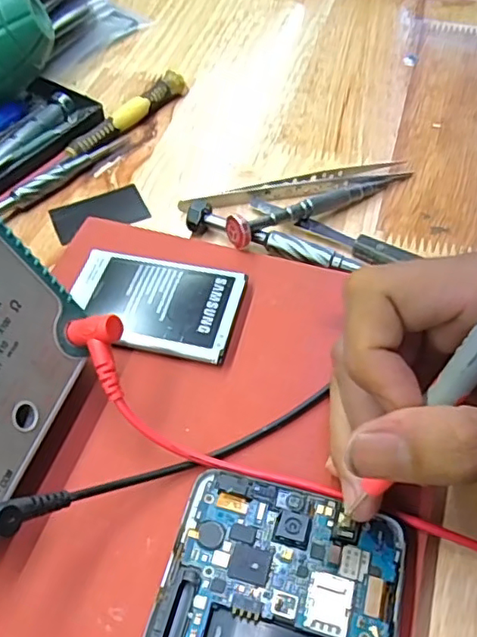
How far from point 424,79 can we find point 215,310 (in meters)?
0.251

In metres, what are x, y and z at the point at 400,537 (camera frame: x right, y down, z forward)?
(0.057, 0.077, 0.208)

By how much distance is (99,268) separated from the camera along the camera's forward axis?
11.36 inches

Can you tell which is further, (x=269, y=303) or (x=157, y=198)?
(x=157, y=198)

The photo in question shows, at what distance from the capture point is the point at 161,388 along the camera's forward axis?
0.830 feet

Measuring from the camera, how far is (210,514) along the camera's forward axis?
0.692ft

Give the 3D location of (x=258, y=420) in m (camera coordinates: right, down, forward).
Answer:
(0.008, 0.042, 0.242)

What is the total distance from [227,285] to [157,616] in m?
0.146

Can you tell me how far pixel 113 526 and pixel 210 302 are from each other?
10.8cm

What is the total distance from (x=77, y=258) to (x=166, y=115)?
14.1 centimetres

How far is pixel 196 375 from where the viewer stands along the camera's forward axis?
25.7 cm

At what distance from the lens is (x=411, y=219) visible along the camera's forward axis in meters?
0.330

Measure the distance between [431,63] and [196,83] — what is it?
163 millimetres

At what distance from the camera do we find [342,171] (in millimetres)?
345

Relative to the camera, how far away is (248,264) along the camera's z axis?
29.7 cm

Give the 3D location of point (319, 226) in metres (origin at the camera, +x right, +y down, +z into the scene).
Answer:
(0.042, -0.048, 0.319)

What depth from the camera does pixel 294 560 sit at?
0.659 feet

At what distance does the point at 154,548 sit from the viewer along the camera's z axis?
0.686 feet

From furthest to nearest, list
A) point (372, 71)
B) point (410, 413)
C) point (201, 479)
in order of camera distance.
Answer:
point (372, 71) → point (201, 479) → point (410, 413)

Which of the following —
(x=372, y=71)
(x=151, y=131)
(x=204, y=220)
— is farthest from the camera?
(x=372, y=71)

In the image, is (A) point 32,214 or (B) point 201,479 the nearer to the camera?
(B) point 201,479

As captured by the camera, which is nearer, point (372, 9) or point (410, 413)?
point (410, 413)

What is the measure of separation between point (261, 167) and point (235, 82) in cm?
9.4
